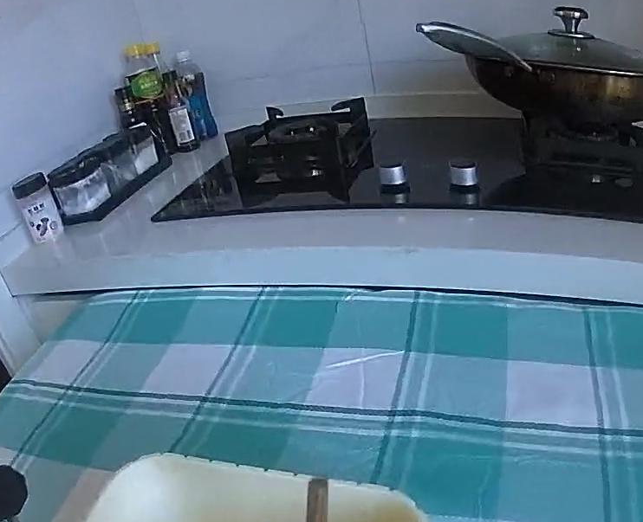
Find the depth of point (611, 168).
Roughly 638 millimetres from the viewpoint.
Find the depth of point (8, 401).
Roughly 524 millimetres from the viewpoint.
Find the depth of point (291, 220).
Roughly 647 millimetres from the viewpoint.
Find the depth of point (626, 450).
Roughly 339 millimetres from the viewpoint.
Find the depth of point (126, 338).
Roughly 585 millimetres from the viewpoint.
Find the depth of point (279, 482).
Roughly 225 millimetres from the viewpoint.
